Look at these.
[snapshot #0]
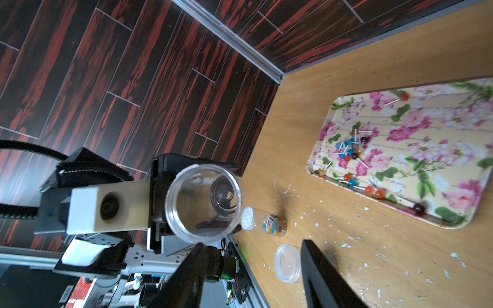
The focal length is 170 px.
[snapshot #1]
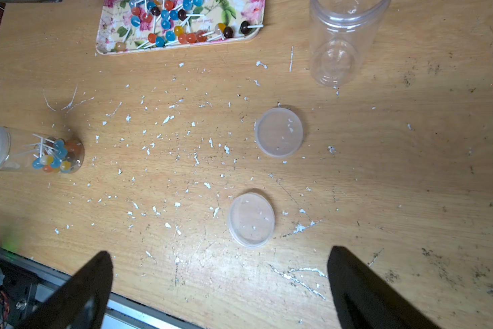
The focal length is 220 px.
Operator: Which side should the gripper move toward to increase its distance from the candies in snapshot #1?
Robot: right
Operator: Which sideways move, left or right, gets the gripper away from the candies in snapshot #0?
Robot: left
